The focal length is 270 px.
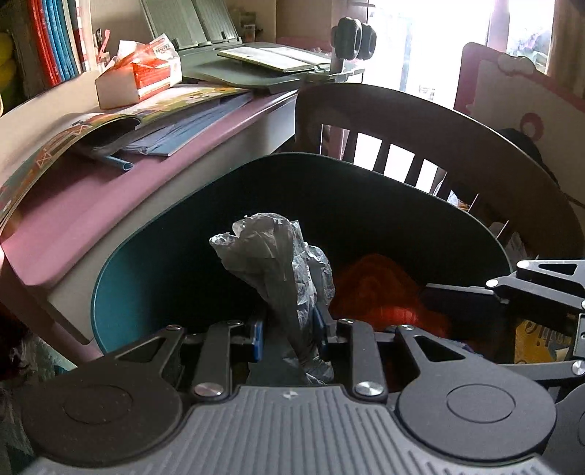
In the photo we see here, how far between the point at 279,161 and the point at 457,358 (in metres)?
0.21

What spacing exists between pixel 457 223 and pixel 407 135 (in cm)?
18.6

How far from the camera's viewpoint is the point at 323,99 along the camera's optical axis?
370 millimetres

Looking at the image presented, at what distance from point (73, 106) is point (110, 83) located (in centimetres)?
14.0

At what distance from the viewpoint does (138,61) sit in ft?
0.98

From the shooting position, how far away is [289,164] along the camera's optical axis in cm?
23.7

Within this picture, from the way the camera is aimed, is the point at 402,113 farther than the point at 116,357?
Yes

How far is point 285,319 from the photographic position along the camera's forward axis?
12.6cm

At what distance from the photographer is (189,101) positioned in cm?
28.6

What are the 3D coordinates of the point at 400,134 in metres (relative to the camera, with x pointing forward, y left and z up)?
(0.330, -0.149, 0.148)

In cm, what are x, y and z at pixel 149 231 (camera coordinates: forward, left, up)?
(15.5, 8.8, 0.7)

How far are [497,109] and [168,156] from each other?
3.408 ft

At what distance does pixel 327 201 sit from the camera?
0.817ft

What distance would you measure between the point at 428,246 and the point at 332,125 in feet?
0.83

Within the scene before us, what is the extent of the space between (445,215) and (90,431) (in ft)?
0.79

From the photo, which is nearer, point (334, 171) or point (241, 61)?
point (334, 171)

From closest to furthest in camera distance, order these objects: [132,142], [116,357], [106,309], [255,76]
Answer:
[116,357] < [106,309] < [132,142] < [255,76]

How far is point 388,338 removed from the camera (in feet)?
0.29

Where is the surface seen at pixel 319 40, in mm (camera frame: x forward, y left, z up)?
(872, -117, 813)

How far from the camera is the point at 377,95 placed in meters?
0.33

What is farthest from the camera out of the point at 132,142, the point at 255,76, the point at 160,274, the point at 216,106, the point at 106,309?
the point at 255,76

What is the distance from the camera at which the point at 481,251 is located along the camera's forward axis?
174 mm

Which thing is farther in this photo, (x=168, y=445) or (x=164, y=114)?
(x=164, y=114)
